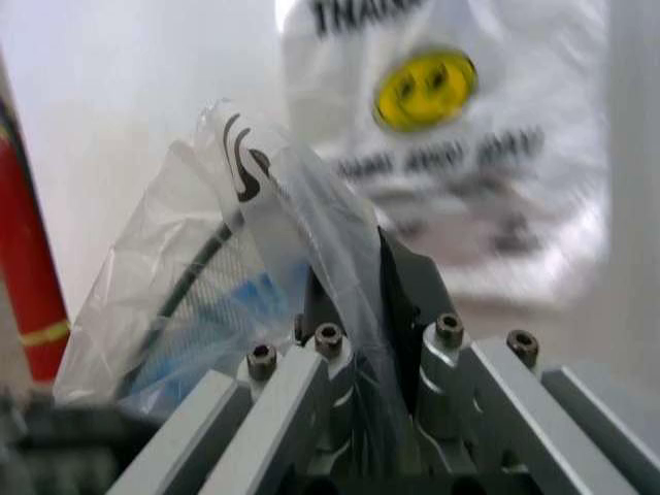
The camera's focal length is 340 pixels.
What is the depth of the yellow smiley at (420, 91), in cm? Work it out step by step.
Actual size ~ 11.0 cm
Edge pixels: (375, 110), (474, 70)
Size in the image = sqrt((474 - 375)**2 + (110 - 70)**2) = 107 px
Distance from the camera = focal length * actual size / size in the image = 340 * 11.0 / 107 = 35.0 cm
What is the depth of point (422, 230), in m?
0.39
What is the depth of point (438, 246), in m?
0.38
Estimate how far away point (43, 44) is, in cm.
60.0
